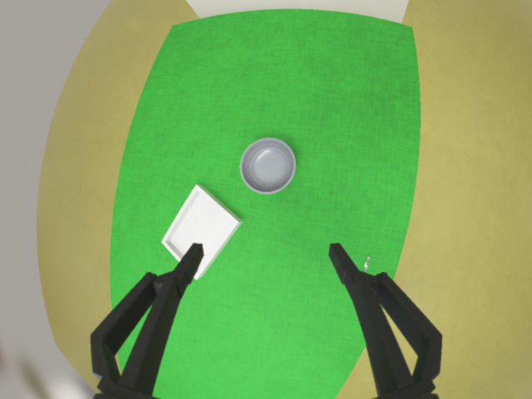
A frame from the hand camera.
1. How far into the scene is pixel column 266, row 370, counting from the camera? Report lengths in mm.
335 mm
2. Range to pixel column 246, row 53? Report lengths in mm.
369 mm
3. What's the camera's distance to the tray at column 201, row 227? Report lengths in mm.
374 mm
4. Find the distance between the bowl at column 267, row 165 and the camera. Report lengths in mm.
345 mm
